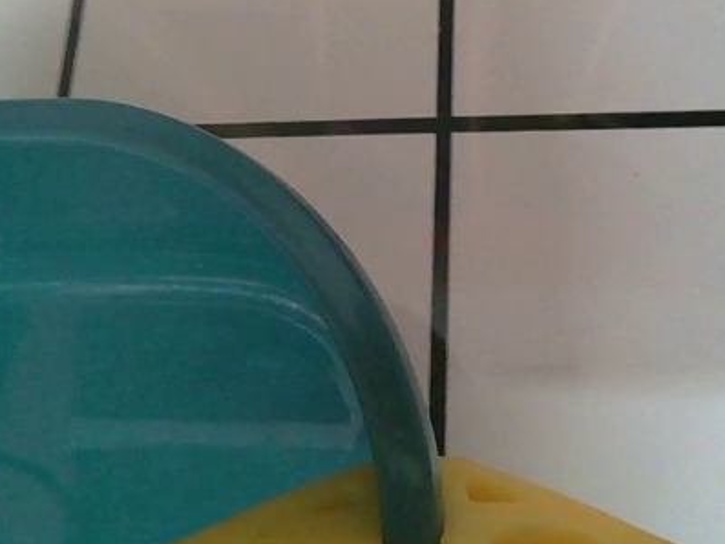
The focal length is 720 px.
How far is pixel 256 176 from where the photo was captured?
87 mm

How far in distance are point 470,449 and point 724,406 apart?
52 mm

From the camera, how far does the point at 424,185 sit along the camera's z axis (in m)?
0.164

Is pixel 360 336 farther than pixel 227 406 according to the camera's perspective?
No

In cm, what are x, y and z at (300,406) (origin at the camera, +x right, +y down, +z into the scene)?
(-1.2, 2.6, 14.5)

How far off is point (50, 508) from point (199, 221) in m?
0.075

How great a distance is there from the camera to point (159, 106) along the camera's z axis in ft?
0.597

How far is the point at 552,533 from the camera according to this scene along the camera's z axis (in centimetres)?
7.1

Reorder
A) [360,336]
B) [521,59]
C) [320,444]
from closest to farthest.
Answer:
[360,336], [320,444], [521,59]

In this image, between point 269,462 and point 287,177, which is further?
point 287,177

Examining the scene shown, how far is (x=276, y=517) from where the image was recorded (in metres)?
0.076

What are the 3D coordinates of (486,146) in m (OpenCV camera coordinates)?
(0.028, -0.029, 0.162)

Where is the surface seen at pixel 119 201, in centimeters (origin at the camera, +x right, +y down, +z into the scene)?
(-4.1, -1.2, 12.4)

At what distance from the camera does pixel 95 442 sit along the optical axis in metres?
0.155

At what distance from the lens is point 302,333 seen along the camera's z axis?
14.5cm

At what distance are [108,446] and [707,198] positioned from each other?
0.450 ft

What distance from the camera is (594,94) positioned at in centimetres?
16.0

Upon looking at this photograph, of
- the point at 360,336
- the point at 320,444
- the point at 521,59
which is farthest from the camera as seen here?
the point at 521,59

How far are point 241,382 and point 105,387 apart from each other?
31 mm

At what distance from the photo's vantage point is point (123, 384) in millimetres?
154

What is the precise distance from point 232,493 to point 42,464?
4.4 centimetres

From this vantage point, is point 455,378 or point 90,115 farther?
point 455,378

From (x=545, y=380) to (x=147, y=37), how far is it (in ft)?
0.429
